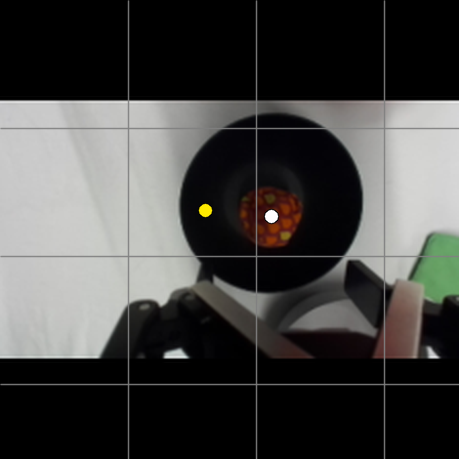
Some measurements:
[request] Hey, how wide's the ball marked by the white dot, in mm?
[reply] 69 mm.
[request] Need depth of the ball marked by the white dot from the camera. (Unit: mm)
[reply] 282 mm.
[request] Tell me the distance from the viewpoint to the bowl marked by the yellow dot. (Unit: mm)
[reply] 279 mm.
